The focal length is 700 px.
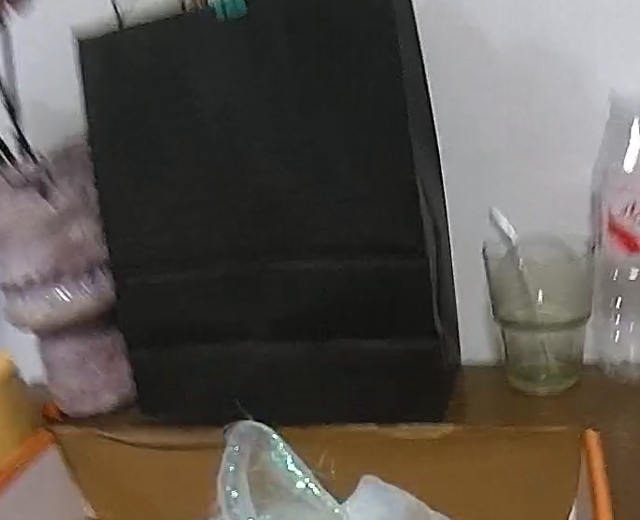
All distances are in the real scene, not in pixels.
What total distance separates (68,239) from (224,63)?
0.203 meters

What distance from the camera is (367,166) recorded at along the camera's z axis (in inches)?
18.08

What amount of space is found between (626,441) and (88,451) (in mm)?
359

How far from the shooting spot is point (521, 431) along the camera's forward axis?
32.3cm

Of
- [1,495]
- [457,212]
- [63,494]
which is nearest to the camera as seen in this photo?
[1,495]

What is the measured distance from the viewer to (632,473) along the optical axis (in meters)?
0.390

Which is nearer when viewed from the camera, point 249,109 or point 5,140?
point 249,109

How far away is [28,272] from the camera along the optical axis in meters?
0.559

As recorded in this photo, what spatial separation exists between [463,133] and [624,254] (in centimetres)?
15.9

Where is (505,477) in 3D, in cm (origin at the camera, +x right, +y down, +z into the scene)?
(9.5, 10.8, 33.3)

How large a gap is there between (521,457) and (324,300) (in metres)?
0.207

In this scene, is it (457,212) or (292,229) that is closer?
(292,229)

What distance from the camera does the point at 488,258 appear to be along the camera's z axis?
1.780 feet

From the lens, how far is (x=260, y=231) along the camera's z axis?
50.0 centimetres

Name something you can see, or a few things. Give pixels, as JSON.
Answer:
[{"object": "glass", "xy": [537, 313]}]

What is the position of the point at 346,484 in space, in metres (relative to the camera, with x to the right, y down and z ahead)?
(0.014, 0.122, 0.363)

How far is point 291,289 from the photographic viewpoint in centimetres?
50.3

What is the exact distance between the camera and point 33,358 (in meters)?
0.754
